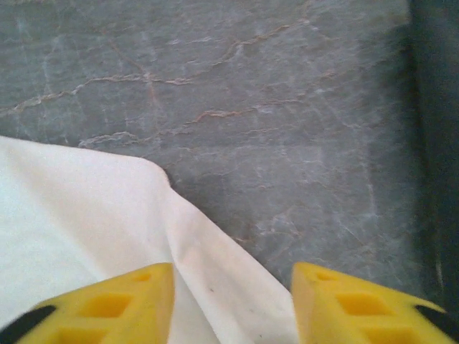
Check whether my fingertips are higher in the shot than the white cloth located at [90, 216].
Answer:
No
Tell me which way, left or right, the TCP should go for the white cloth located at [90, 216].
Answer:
Left
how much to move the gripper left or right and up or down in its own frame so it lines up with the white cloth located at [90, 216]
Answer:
9.4 cm left; 3.6 cm down
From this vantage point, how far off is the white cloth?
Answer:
Approx. 18.4 cm
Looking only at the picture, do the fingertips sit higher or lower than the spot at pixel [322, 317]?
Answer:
Higher
